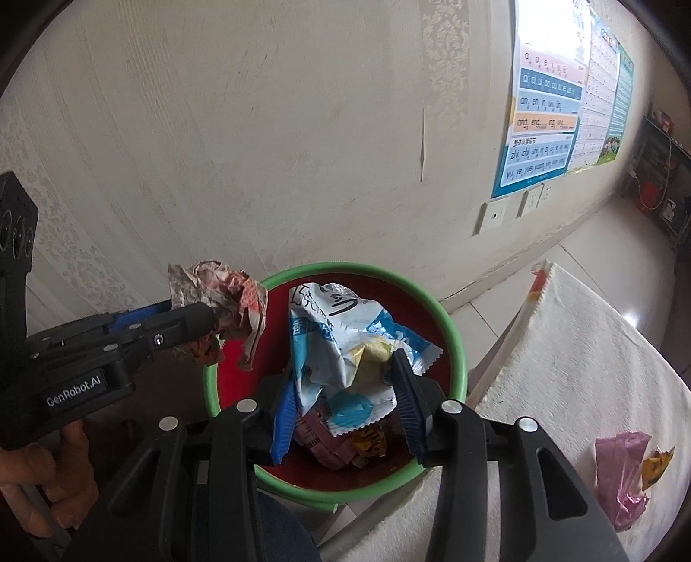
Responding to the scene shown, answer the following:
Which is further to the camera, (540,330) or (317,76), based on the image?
(540,330)

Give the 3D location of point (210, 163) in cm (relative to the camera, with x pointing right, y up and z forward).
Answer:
(-13.9, 13.2, 22.3)

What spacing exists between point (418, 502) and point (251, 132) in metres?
0.38

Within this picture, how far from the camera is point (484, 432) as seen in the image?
0.06 m

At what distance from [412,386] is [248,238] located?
0.29 metres

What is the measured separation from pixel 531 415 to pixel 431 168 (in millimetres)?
350

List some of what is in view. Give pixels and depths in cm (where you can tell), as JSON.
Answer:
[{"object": "pink bag", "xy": [618, 471]}, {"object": "crumpled blue-and-white snack wrapper", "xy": [341, 342], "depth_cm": 10.8}, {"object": "white cloth", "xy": [575, 368]}, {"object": "orange wrapper", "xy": [657, 467]}]

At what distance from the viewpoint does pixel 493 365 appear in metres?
0.23

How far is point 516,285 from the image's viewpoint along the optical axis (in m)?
0.80

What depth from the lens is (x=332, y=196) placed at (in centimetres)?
32.4

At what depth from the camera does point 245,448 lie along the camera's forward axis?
61 mm

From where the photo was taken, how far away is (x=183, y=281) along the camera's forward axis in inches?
5.15

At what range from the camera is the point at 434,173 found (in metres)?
0.36

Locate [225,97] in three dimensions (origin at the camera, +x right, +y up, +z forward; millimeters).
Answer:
(-113, 183, 180)

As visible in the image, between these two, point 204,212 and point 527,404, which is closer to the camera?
point 527,404

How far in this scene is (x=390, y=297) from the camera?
29.3 centimetres

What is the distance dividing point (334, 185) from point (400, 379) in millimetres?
273

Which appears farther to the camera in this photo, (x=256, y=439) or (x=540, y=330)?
(x=540, y=330)
